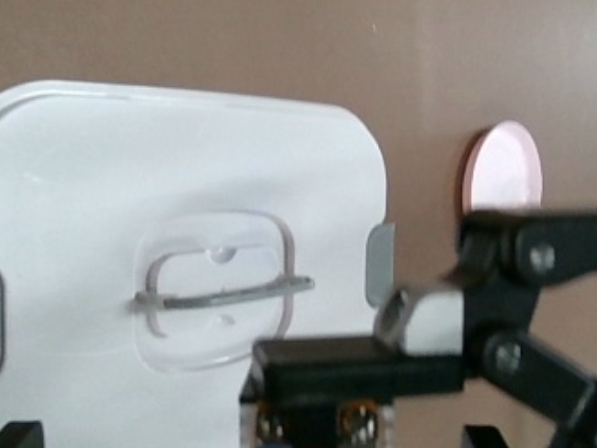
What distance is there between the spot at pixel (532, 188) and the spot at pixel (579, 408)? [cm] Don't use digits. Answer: eighty-nine centimetres
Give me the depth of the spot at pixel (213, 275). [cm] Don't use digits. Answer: forty-three centimetres
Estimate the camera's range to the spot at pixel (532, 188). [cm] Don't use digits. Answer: one hundred centimetres
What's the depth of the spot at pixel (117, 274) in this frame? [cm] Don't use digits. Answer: thirty-nine centimetres
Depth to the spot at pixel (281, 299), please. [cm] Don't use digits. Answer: forty-eight centimetres
